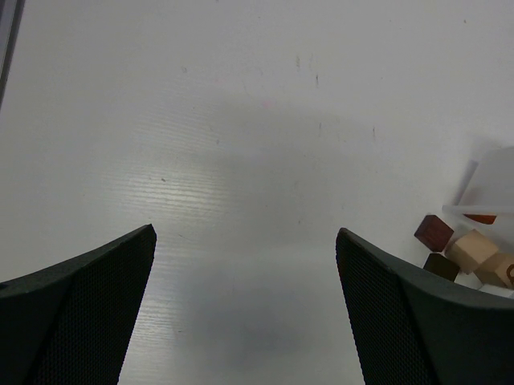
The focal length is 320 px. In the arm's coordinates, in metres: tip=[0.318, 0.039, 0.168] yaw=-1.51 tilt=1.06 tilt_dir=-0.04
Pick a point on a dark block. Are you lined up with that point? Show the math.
Dark block: pixel (432, 233)
Going straight down, the gripper lands at: (221, 239)
Error right in the image ≈ 0.222 m
Error up in the image ≈ 0.010 m
Image right, in the arm's axes = (cos(yaw), sin(yaw)) = (cos(-1.51), sin(-1.51)) = (0.061, -0.998)
Image up, in the arm's axes = (-sin(yaw), cos(yaw)) = (0.998, 0.061)
Move = error right × image right + error up × image up = 0.222 × (0.061, -0.998) + 0.010 × (0.998, 0.061) = (0.024, -0.221) m
Target = tip + move = (0.318, 0.039) + (0.024, -0.221) = (0.342, -0.182) m
Distance to move = √(0.024² + (-0.221)²) = 0.222 m
Lined up (within 0.02 m)? 0.222 ≥ 0.02, so no
